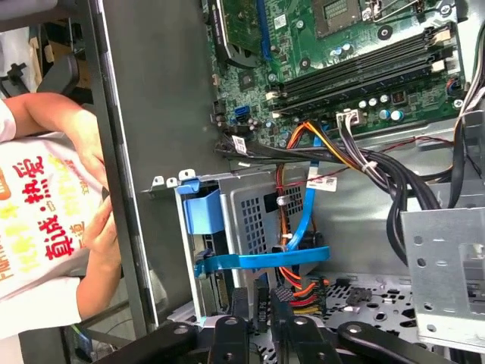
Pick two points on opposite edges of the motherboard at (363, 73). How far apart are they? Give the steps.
Actual size ≈ 25.4 cm
Opposite edges: (212, 73), (463, 73)
Size in the image = 463 - 212 = 251 px
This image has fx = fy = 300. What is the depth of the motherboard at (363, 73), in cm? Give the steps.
Distance from the camera = focal length * actual size / size in the image = 300 * 25.4 / 251 = 30.4 cm
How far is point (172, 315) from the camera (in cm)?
26.0
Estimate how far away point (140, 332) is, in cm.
25.1
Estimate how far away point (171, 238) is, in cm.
28.2
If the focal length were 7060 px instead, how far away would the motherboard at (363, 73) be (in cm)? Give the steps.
Distance from the camera = focal length * actual size / size in the image = 7060 * 25.4 / 251 = 714.4 cm
